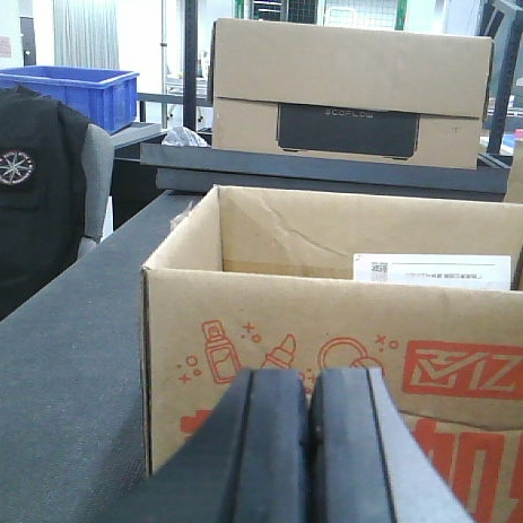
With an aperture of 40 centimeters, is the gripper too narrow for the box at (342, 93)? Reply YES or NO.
NO
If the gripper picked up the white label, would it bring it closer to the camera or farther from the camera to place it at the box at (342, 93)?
farther
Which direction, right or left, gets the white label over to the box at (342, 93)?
left
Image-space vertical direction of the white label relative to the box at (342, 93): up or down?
down
